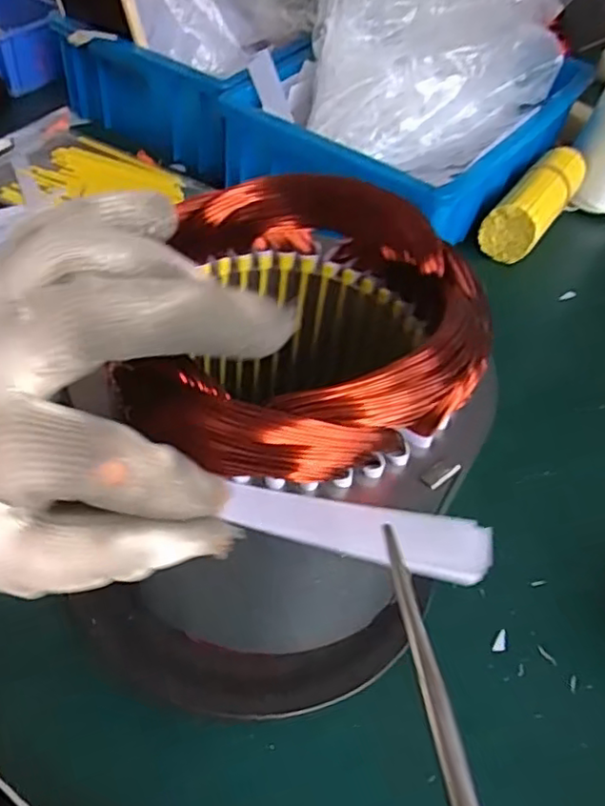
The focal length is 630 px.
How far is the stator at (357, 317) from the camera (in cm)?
26.6
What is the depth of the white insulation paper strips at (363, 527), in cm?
18.8
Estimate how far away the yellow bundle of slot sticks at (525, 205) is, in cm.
51.9
